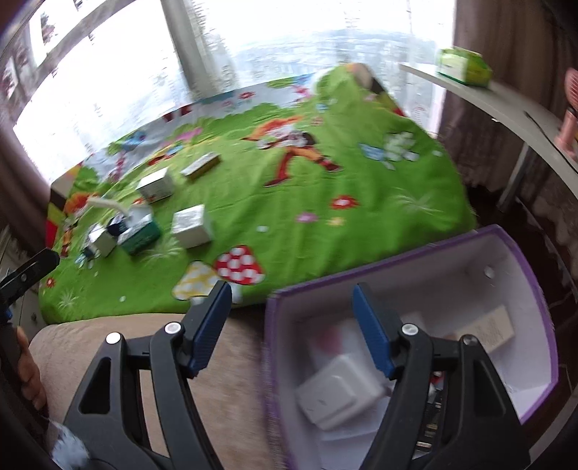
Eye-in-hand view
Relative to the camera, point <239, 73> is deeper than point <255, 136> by 97 mm.
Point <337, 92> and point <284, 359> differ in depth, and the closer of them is point <284, 359>.
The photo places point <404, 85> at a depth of 546 mm.
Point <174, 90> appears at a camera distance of 533 mm.
